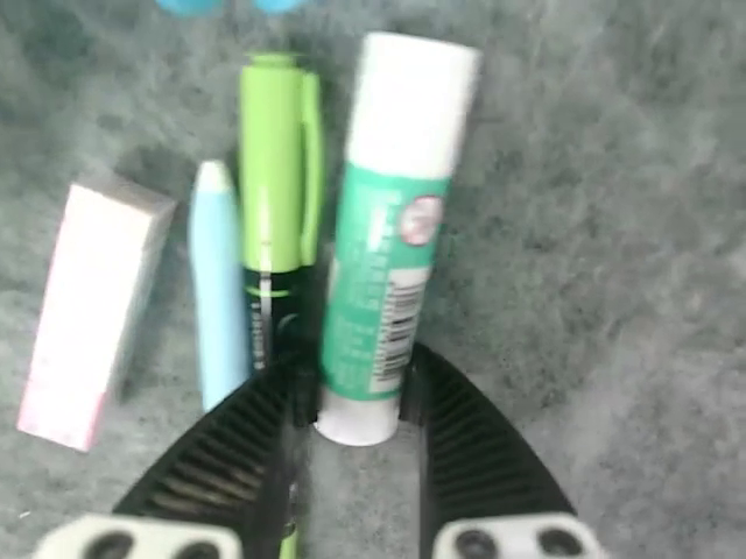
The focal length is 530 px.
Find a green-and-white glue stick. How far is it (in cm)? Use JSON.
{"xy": [391, 245], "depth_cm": 10.2}
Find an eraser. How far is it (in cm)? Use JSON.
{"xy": [88, 316], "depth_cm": 10.8}
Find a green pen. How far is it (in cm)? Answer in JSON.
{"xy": [276, 175], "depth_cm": 10.2}
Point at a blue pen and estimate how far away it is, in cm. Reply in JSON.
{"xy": [218, 292], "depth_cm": 11.1}
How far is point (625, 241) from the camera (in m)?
0.114
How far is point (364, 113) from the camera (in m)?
0.097
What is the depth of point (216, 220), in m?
0.106
